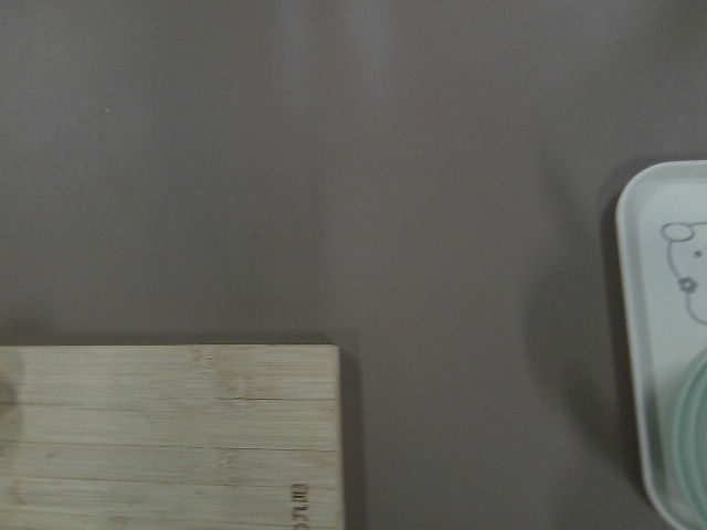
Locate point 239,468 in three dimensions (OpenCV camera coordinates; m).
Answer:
(-0.072, 0.126, 0.322)

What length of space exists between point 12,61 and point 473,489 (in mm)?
467

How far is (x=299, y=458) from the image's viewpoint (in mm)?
317

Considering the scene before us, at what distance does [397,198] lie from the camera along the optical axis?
13.64 inches

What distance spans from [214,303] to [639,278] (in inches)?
10.76

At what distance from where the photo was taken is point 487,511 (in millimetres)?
310

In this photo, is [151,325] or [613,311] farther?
[151,325]

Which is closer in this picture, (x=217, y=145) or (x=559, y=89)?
(x=559, y=89)

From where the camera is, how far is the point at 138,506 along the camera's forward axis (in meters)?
0.327

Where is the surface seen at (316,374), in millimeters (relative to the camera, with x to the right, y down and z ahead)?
(-24, 67, 323)

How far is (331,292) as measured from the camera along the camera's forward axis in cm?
34.4

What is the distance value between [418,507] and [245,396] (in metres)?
0.127

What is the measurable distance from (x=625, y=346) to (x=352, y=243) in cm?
18.1

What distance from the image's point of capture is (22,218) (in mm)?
386

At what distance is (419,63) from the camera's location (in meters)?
0.358

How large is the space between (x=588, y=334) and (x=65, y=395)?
342 millimetres

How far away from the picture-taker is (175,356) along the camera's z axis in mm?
338

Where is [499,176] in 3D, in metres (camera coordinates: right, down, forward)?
(0.096, -0.061, 0.338)

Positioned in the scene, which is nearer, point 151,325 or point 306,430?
point 306,430

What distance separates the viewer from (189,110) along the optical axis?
0.378 metres

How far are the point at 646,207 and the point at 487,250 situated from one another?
0.327 feet
